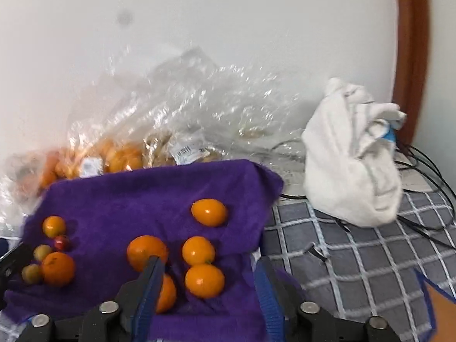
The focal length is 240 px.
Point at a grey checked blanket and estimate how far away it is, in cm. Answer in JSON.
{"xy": [359, 286], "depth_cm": 19.2}
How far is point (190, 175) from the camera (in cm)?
31.5
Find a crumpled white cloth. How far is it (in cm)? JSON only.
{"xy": [351, 178], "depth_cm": 21.7}
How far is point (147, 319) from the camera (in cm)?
7.6
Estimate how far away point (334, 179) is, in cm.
23.6
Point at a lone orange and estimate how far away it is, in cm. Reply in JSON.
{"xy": [209, 212], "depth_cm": 26.2}
